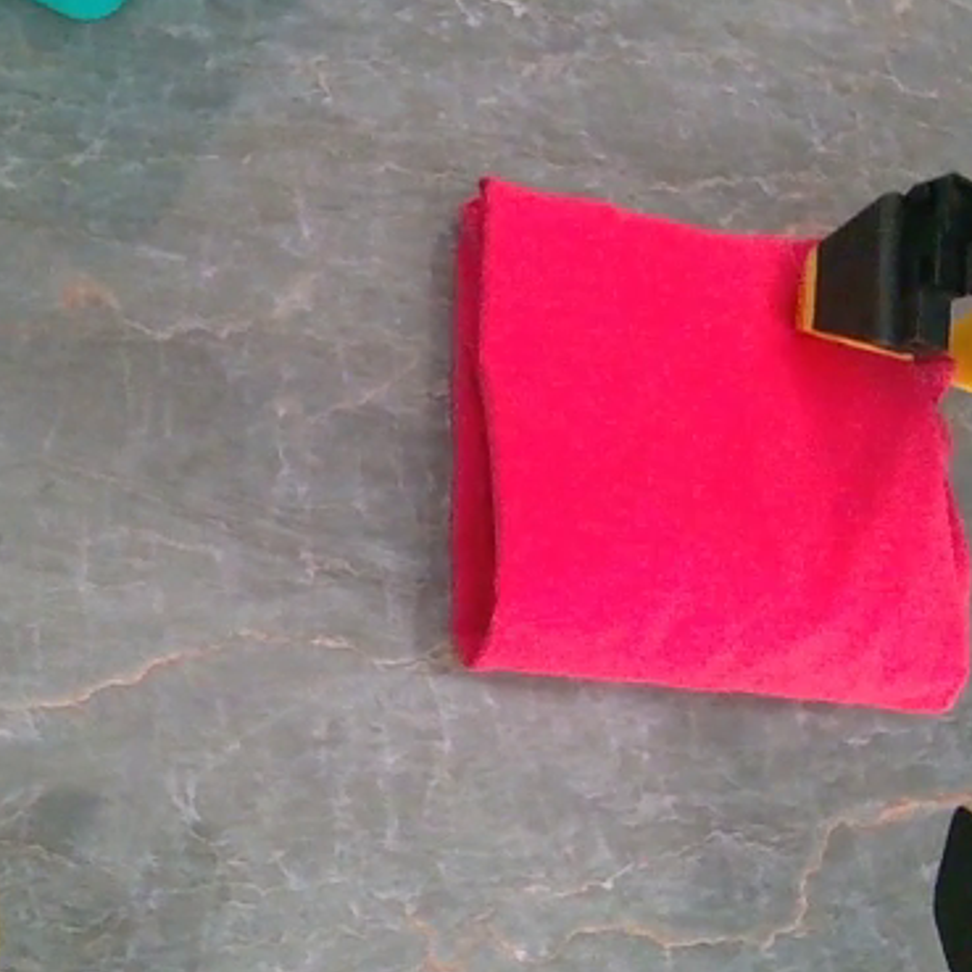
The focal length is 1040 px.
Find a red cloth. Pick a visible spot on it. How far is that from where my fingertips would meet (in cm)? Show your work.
Where the fingertips would meet: pixel (458, 862), depth ≈ 9.4 cm
Red cloth: pixel (702, 491), depth ≈ 38.2 cm
Forward = object depth - fingertip depth = 38.2 - 9.4 = 28.8 cm
Right of the fingertips ≈ 9.3 cm
Down from the fingertips ≈ -3.0 cm
Straight-line distance = sqrt(forward^2 + right^2 + down^2) = sqrt(28.8^2 + 9.3^2 + (-3.0)^2) = 30.4 cm
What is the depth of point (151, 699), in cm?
33.0
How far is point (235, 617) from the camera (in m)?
0.347
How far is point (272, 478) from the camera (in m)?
0.366
